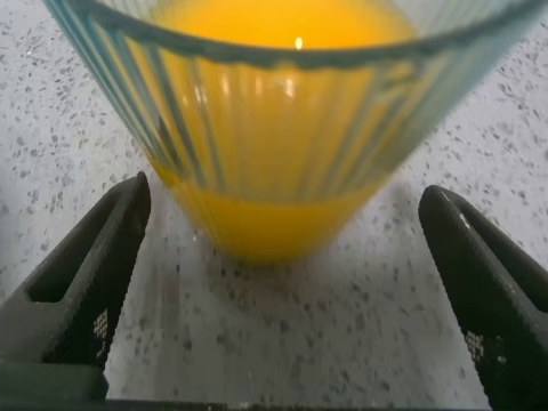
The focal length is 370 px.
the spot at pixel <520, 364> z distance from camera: 79 mm
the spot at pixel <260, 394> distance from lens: 121 mm
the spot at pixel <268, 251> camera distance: 136 mm
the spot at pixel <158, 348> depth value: 124 mm
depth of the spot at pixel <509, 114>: 173 mm
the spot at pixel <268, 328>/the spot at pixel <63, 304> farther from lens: The spot at pixel <268, 328>
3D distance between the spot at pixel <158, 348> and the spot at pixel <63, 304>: 58 mm
